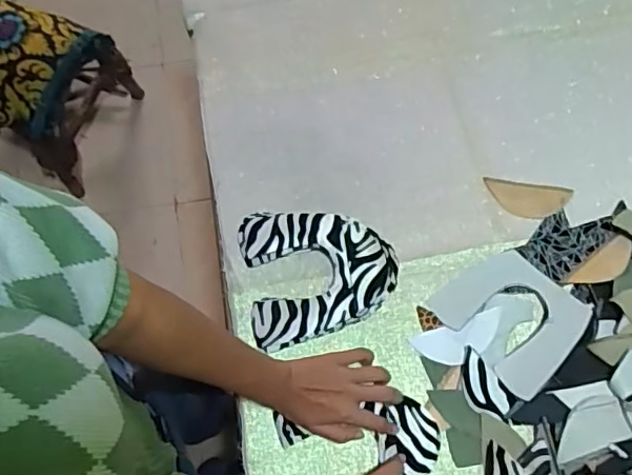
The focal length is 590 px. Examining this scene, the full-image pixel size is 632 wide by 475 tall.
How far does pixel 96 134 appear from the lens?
5.041 feet

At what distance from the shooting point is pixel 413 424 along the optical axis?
635mm

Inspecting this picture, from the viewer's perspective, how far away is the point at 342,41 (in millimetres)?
777

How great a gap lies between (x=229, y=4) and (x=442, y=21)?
0.279m

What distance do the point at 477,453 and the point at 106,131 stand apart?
127.5cm

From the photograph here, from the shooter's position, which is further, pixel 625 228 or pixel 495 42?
pixel 495 42

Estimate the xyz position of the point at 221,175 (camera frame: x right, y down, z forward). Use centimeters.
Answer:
(-11.5, -7.5, 71.6)

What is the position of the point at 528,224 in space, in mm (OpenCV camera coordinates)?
(253, -14, 703)

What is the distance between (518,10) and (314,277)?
0.441 meters

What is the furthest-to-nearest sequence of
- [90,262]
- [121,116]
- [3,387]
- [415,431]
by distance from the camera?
[121,116]
[415,431]
[90,262]
[3,387]

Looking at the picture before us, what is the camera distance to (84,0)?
62.47 inches

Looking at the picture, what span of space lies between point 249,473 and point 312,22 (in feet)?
1.847

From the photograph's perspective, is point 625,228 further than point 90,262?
Yes

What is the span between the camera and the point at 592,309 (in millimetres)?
650

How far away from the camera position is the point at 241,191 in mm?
709

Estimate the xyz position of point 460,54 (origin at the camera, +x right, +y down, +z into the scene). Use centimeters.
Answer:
(18.7, -23.7, 77.9)

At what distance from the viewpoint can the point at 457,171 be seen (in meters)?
0.729

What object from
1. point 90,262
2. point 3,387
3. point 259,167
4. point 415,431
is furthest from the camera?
point 259,167

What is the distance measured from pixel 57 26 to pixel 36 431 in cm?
114.8

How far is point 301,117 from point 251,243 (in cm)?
18.4

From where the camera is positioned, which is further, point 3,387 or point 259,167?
point 259,167

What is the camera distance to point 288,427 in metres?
0.635

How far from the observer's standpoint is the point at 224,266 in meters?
0.680
